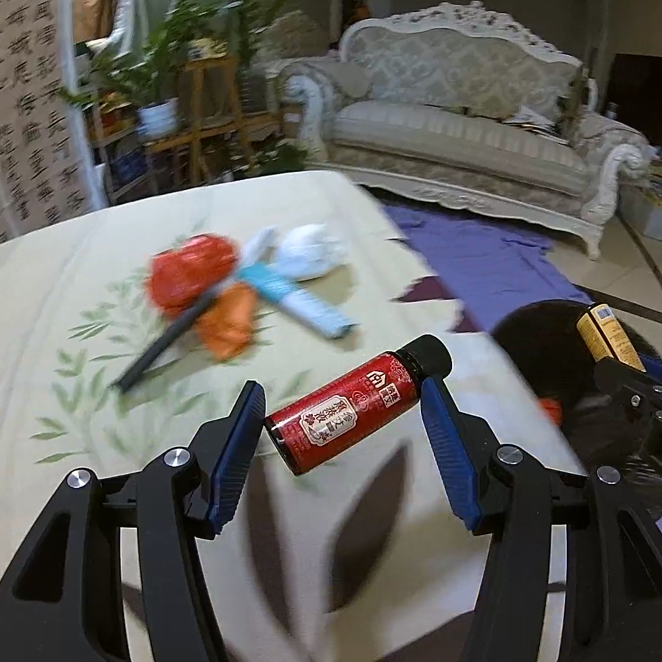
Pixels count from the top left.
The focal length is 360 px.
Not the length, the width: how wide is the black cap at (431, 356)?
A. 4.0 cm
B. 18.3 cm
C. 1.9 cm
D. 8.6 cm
C
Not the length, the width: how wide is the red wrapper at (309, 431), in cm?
2.2 cm
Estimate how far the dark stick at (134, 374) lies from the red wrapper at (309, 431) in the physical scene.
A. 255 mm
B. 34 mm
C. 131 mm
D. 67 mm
C
